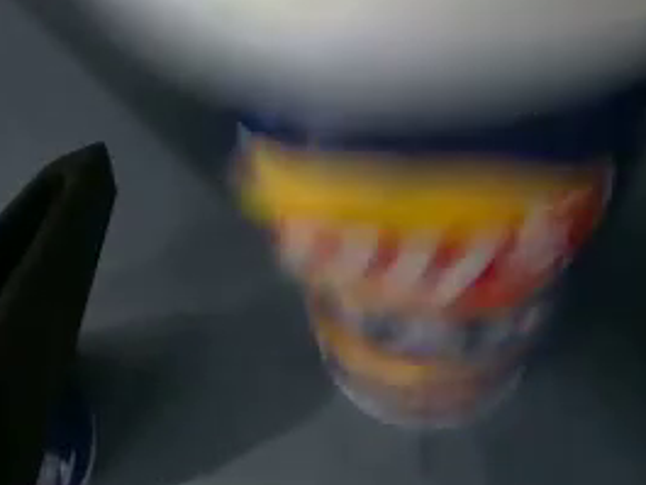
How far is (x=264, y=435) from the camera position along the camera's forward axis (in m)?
0.25

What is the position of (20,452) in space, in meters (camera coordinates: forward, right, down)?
(0.097, -0.035, 0.024)

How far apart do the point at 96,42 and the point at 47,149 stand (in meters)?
0.05

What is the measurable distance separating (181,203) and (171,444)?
3.19 inches

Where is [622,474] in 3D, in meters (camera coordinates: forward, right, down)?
(0.238, 0.087, 0.067)

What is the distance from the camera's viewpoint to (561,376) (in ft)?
0.82

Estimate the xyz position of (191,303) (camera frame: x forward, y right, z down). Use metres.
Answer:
(0.272, -0.043, 0.020)

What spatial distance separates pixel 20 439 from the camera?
0.317 feet

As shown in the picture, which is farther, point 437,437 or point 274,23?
point 437,437

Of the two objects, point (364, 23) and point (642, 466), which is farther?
point (642, 466)

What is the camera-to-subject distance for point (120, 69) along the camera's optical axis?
0.31m

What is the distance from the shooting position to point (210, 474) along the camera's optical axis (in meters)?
0.25

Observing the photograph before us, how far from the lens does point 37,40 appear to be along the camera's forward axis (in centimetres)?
31.8

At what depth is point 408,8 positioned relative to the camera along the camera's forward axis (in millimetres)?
69

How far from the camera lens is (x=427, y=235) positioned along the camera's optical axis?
0.335ft

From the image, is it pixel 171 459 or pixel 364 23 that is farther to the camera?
pixel 171 459

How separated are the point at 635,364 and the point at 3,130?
0.765 feet

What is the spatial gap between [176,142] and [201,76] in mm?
28

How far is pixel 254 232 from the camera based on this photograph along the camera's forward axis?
27.8 centimetres

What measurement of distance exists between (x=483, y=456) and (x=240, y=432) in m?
0.07
